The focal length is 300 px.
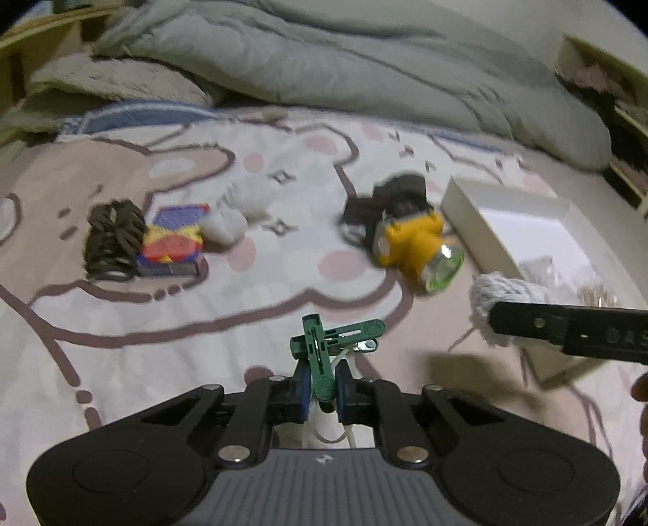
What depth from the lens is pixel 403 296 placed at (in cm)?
27.1

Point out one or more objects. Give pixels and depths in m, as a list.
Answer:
- dark hair clip (111, 241): 0.223 m
- colourful small box (174, 241): 0.256 m
- grey-green duvet (344, 61): 0.549 m

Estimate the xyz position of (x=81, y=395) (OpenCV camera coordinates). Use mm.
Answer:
(-178, 73, 159)

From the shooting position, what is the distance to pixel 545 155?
751 mm

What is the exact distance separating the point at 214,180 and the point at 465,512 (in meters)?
0.393

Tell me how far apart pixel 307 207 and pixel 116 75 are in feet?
1.557

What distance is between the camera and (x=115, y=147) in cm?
34.4

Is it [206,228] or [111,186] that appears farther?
[111,186]

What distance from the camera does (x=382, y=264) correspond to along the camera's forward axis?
0.292 meters

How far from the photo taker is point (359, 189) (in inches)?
14.54

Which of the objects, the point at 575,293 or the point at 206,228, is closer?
the point at 206,228

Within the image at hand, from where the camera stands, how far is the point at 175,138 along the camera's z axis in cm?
38.3

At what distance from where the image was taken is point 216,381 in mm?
196

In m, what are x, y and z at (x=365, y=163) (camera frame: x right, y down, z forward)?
(0.060, -0.191, 0.406)

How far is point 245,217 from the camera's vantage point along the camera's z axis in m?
0.295

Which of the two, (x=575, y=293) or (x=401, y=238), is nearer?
(x=401, y=238)

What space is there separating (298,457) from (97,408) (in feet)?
0.620

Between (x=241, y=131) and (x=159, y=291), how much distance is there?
0.305 metres
